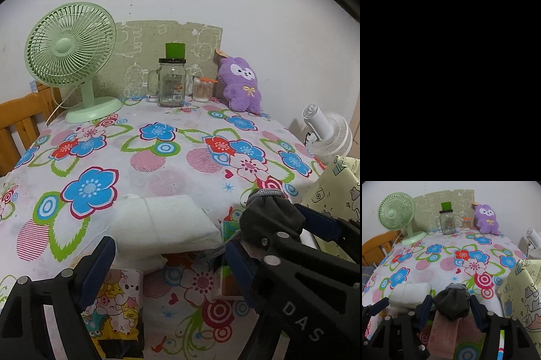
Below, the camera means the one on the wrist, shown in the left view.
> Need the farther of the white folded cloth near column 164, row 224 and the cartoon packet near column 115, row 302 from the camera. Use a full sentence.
Ranking the white folded cloth near column 164, row 224 and the cartoon packet near column 115, row 302 by depth, the farther comes out as the white folded cloth.
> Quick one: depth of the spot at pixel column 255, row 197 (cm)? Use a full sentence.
From the lens, the spot at pixel column 255, row 197 is about 14.3 cm away.
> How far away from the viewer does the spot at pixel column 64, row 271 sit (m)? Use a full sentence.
The camera sees the spot at pixel column 64, row 271 at a depth of 0.063 m.
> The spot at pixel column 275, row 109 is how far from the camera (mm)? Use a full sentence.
The spot at pixel column 275, row 109 appears at a camera distance of 652 mm.
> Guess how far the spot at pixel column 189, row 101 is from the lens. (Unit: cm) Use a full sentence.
The distance from the camera to the spot at pixel column 189, row 101 is 51.0 cm.
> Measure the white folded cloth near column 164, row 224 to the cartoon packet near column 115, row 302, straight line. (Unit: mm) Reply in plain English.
Straight-line distance, the white folded cloth near column 164, row 224 to the cartoon packet near column 115, row 302: 72 mm.
